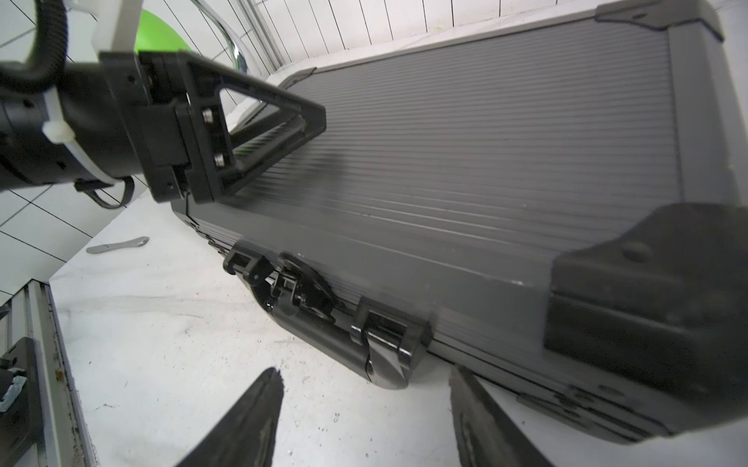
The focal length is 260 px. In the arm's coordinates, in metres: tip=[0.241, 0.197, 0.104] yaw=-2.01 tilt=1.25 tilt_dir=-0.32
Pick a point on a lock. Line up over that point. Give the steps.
Lock: at (304, 287)
Where the gripper would land: (418, 428)
Offset right in the image ≈ -0.040 m
Offset up in the image ≈ 0.050 m
Image right, in the arm's axes = (cos(yaw), sin(yaw)) = (cos(-2.01), sin(-2.01)) = (-0.425, -0.905)
Image up, in the arm's axes = (-sin(yaw), cos(yaw)) = (0.905, -0.425)
Move = offset right * image right + offset up * image up = -0.040 * (-0.425, -0.905) + 0.050 * (0.905, -0.425) = (0.062, 0.015) m
New position = tip + move = (0.241, 0.197) + (0.062, 0.015) = (0.303, 0.212) m
Length of the move = sqrt(0.062^2 + 0.015^2) = 0.064 m
Lined up before moving (within 0.02 m)? 0.064 >= 0.02, so no
